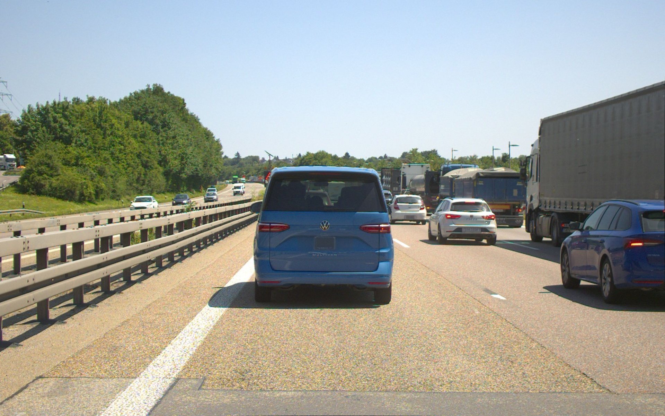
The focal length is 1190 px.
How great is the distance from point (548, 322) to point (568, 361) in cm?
321

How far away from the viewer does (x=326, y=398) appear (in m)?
8.76

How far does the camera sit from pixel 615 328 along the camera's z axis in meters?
13.7

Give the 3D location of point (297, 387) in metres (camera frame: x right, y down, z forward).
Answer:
(-0.26, 1.43, 9.31)

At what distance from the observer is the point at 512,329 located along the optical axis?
1344 cm

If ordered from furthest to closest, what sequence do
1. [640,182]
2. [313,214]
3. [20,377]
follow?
1. [640,182]
2. [313,214]
3. [20,377]

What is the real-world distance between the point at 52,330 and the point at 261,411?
5262 millimetres

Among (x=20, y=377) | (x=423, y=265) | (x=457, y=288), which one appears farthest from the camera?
(x=423, y=265)

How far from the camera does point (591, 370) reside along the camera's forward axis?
10.4 m

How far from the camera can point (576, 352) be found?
456 inches

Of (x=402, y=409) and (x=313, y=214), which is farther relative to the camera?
(x=313, y=214)

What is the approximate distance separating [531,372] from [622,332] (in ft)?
11.5

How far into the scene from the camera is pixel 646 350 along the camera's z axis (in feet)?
38.9

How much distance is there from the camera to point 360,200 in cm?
1539

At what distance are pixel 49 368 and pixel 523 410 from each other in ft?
13.5

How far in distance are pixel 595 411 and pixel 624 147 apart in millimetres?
21467

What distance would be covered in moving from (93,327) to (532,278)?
34.2ft

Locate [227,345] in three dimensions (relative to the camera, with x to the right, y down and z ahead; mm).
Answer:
(-1017, 1389, 11734)

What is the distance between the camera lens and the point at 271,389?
30.2 ft

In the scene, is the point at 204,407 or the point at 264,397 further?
the point at 264,397

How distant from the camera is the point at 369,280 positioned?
15137mm

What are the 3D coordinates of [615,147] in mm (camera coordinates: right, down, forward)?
(7193, -1413, 29923)

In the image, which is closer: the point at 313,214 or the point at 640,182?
the point at 313,214
